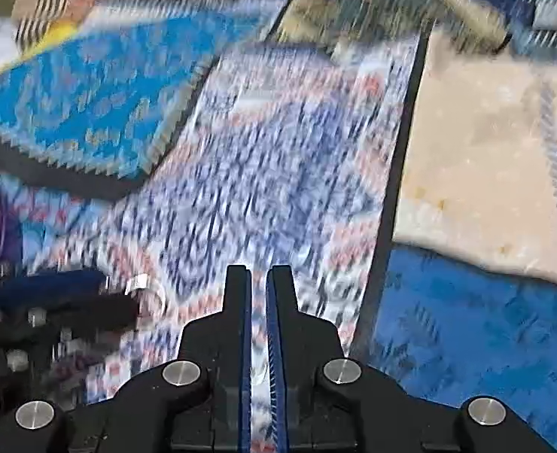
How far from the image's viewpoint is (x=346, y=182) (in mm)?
234

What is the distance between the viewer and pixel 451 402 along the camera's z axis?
155 millimetres

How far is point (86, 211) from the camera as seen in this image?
280 mm

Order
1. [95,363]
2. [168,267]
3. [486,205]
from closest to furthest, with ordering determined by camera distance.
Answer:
[95,363] < [168,267] < [486,205]

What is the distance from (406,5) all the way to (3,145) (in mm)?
406

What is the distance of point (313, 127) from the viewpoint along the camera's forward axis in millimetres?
244

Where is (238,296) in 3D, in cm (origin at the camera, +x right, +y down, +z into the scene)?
(-0.9, 1.6, 10.6)

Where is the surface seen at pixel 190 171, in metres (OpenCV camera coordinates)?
(-0.045, -0.028, 0.234)

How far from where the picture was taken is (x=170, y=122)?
12.68 inches

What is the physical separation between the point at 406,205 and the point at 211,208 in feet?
0.311

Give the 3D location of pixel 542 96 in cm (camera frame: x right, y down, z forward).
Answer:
(19.0, -8.6, 28.4)

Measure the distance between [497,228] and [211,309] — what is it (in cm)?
14.4

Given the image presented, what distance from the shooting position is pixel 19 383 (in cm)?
11.6

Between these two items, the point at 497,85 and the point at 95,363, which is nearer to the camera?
the point at 95,363

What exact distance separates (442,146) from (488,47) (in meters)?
0.197

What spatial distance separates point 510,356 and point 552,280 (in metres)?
0.053

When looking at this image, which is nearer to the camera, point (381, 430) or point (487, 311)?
point (381, 430)

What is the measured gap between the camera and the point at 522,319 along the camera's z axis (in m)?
0.179

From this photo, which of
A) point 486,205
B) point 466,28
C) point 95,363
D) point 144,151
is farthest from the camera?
point 466,28

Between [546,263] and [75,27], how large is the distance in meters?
0.652

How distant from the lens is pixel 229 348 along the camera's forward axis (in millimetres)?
89

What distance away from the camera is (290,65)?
0.334 metres
